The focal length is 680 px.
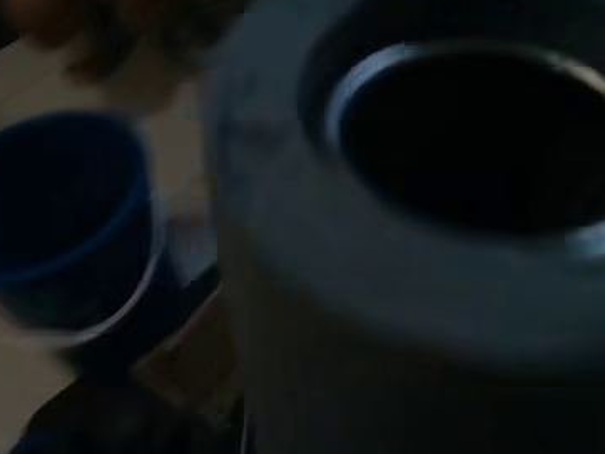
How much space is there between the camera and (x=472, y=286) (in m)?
0.041

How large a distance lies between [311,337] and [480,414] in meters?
0.011

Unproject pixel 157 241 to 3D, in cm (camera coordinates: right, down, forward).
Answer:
(-18.9, 1.9, 88.0)

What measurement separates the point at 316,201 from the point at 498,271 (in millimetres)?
12

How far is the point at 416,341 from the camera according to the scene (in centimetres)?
3.9

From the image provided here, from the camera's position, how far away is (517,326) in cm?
3.9

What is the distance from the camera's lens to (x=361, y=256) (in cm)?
4.2

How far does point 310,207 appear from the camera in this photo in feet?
0.142

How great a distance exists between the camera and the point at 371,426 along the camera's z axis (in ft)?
0.147

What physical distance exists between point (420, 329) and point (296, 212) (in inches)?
0.42

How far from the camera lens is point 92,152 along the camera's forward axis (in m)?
0.909

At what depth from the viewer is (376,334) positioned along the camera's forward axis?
0.040m

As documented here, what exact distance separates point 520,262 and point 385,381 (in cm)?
1.1

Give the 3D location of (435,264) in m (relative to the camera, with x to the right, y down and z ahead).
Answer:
(0.008, 0.002, 0.041)

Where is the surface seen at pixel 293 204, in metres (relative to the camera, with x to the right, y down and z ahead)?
(-0.001, -0.001, 0.043)

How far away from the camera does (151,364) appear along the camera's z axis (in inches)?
29.54
